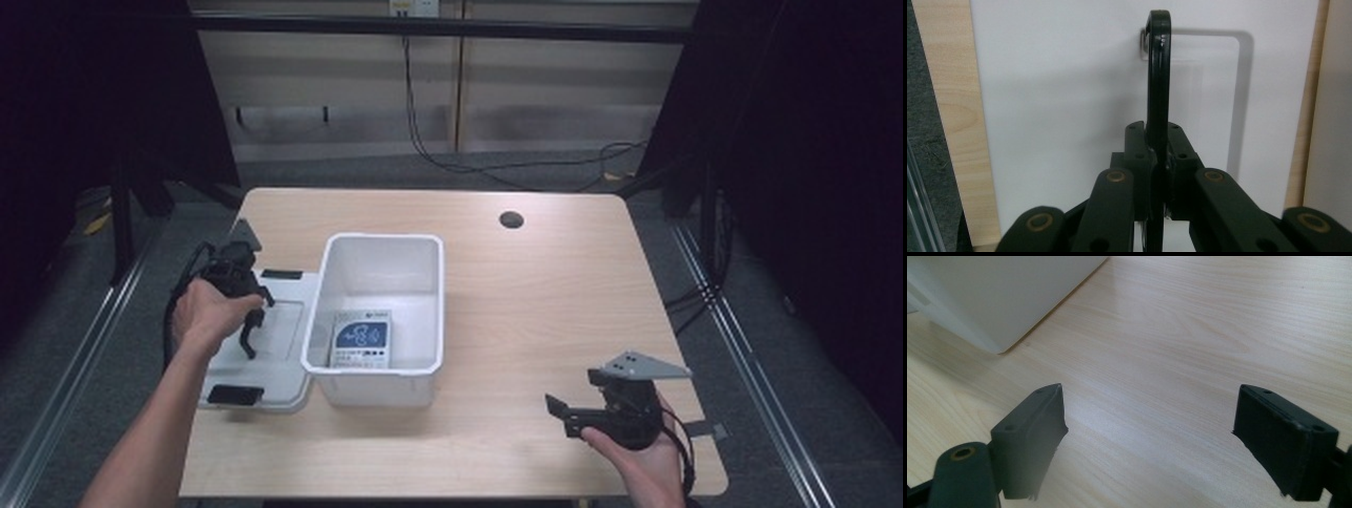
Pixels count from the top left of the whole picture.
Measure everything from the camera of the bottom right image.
How far into the scene is the bin located at (1003,303), counting from the camera?
21.8 cm
How far into the scene is the spot at (919,335), counting from the camera?
28.1 cm
How far into the scene is the spot at (1022,355), counting from the camera?
24.5 cm
How far into the scene is the spot at (1230,352), counting from the camera?
21.5 cm
How far into the scene is the spot at (1030,300), counting from the camera?
24.1 cm
How far into the scene is the spot at (1323,315), counting from the camera?
22.4 cm
